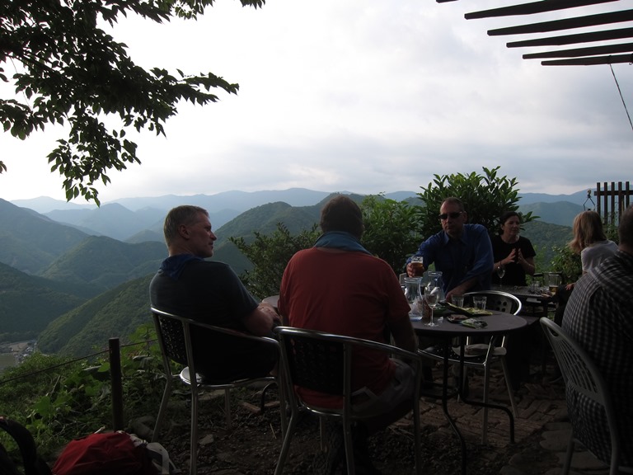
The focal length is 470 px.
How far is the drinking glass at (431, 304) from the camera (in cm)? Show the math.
Edges: (433, 286), (429, 325)
Actual size ≈ 25.4 cm
Size in the image = √((433 − 429)² + (325 − 286)²) = 39 px
Depth = focal length × actual size ÷ size in the image = 470 × 25.4 ÷ 39 = 306.1 cm
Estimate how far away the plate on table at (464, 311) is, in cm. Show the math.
Edges: (439, 303), (491, 314)
Actual size ≈ 33.7 cm
Size in the image = √((491 − 439)² + (314 − 303)²) = 53 px
Depth = focal length × actual size ÷ size in the image = 470 × 33.7 ÷ 53 = 298.8 cm
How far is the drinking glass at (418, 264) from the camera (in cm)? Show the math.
Edges: (416, 254), (418, 275)
Actual size ≈ 15.8 cm
Size in the image = √((418 − 416)² + (275 − 254)²) = 21 px
Depth = focal length × actual size ÷ size in the image = 470 × 15.8 ÷ 21 = 353.6 cm
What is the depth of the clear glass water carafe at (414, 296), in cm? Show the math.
Edges: (412, 277), (414, 319)
Actual size ≈ 27.4 cm
Size in the image = √((414 − 412)² + (319 − 277)²) = 42 px
Depth = focal length × actual size ÷ size in the image = 470 × 27.4 ÷ 42 = 306.6 cm
